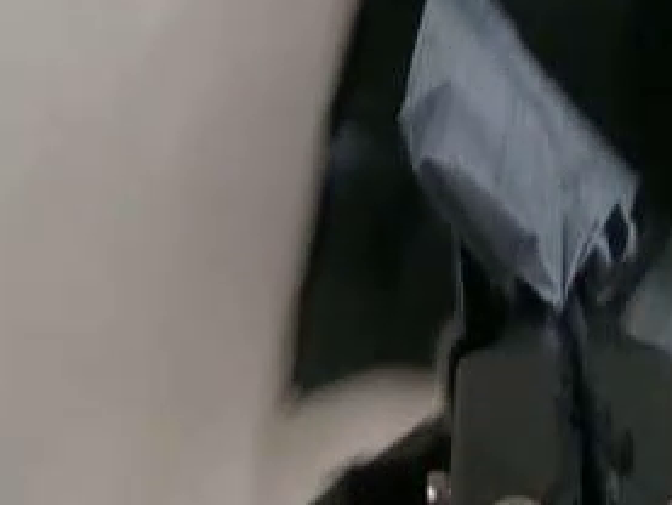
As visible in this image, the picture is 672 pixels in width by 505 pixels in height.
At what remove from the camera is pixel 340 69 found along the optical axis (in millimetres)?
397

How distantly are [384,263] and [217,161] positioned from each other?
4.07 inches

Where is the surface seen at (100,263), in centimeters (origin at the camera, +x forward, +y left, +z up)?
(46.1, 12.5, -0.6)

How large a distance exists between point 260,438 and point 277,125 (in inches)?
5.77

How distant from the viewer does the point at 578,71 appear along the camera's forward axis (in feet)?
1.424

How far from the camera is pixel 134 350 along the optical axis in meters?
0.475

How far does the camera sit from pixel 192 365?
0.483 m

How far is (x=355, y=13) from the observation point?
1.273 feet

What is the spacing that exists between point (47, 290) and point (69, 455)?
7.5 centimetres

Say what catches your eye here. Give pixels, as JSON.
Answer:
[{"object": "bag", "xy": [517, 151]}]

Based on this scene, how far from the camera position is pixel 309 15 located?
0.452m

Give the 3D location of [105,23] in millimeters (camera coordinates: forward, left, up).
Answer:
(436, 114, 87)

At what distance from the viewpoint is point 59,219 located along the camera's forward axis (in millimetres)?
453

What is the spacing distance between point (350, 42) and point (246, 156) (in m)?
0.097

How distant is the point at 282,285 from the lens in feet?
1.583
